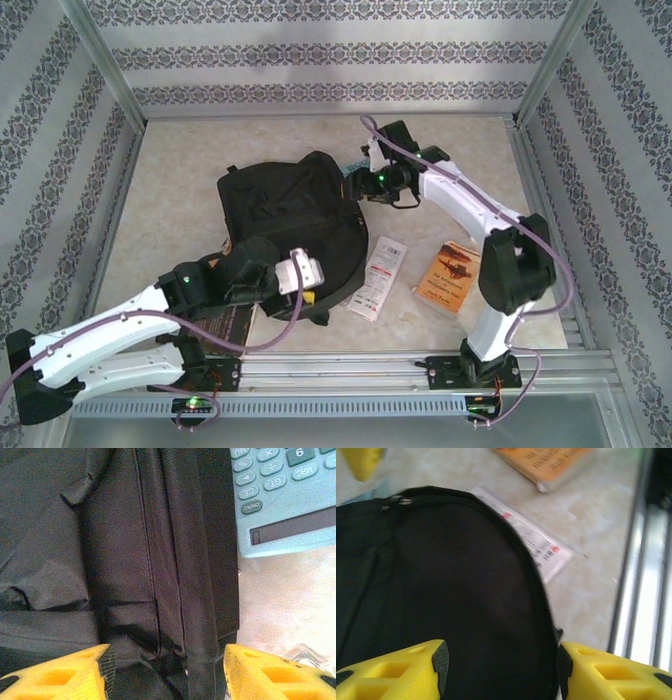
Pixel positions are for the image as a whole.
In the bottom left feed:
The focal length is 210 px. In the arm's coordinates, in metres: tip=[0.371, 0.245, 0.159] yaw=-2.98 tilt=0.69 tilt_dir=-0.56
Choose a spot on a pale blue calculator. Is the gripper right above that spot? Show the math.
Pale blue calculator: at (283, 495)
Spot straight below the gripper: (196, 636)
Offset right in the image ~ 0.041 m
Offset up in the image ~ 0.100 m
Image right, in the arm's axes = (cos(yaw), sin(yaw)) = (cos(-2.98), sin(-2.98)) = (-0.987, -0.161)
Image up, in the arm's axes = (-sin(yaw), cos(yaw)) = (0.161, -0.987)
Move = offset right * image right + offset up * image up = 0.041 * (-0.987, -0.161) + 0.100 * (0.161, -0.987) = (-0.024, -0.105) m
Target = tip + move = (0.371, 0.245) + (-0.024, -0.105) = (0.347, 0.140) m
Distance to move = sqrt((-0.024)**2 + (-0.105)**2) = 0.108 m
Lined up (within 0.02 m)? 0.108 >= 0.02, so no
